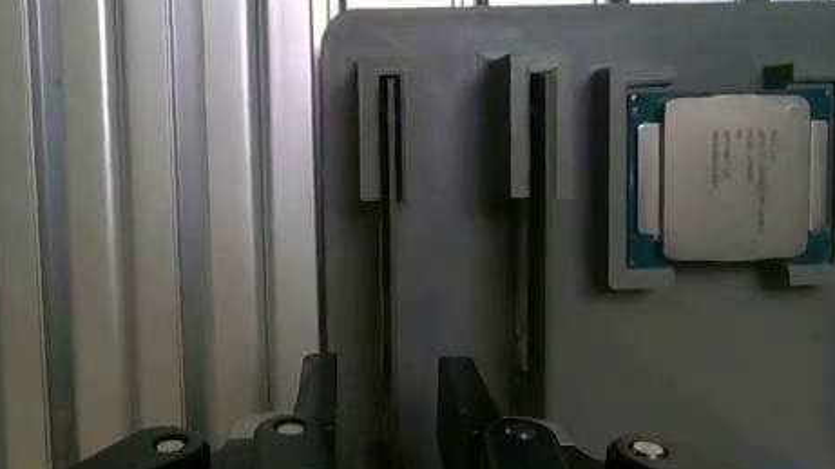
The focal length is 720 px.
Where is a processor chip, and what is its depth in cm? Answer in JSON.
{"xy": [734, 151], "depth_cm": 17.8}
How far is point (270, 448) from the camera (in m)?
0.104
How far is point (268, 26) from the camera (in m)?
0.199
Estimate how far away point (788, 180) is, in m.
0.179
